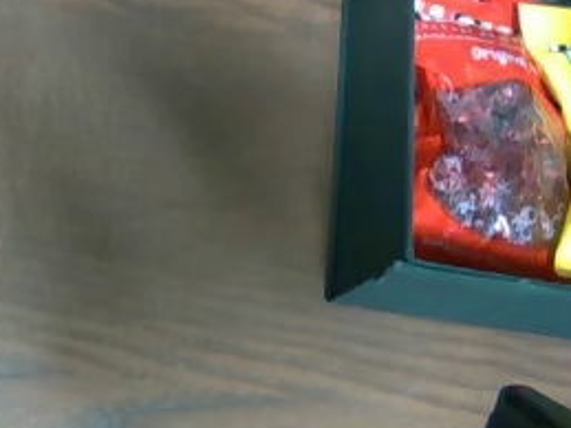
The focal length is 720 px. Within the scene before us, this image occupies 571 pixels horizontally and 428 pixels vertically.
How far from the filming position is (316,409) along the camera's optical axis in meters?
0.323

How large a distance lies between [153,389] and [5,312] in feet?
0.237

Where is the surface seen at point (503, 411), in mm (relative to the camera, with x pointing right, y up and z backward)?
(27, -25, -100)

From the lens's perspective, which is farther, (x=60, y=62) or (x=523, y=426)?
(x=60, y=62)

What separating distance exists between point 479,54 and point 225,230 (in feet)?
0.468

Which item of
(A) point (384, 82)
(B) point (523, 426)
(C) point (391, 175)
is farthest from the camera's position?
(A) point (384, 82)

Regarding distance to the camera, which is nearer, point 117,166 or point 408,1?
point 408,1

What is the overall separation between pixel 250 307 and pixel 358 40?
140mm

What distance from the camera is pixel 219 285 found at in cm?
32.7

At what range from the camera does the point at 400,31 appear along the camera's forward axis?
305 millimetres

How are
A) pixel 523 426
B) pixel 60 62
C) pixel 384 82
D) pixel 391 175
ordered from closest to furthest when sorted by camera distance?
pixel 523 426 → pixel 391 175 → pixel 384 82 → pixel 60 62

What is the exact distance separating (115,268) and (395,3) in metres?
0.168

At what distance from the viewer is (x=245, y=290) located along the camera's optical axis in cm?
33.0

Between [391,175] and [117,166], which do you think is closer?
[391,175]

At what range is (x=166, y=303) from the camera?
318 mm

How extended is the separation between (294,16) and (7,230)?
0.185m

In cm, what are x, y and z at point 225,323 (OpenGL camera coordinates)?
(-2.8, -4.8, -32.3)

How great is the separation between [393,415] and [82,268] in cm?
15.1

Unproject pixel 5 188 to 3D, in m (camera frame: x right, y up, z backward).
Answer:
(-0.129, 0.011, -0.313)

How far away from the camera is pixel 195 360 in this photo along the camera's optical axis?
315mm

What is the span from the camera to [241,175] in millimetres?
345

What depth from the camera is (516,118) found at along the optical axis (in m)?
0.343

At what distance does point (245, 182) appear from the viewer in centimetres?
34.5
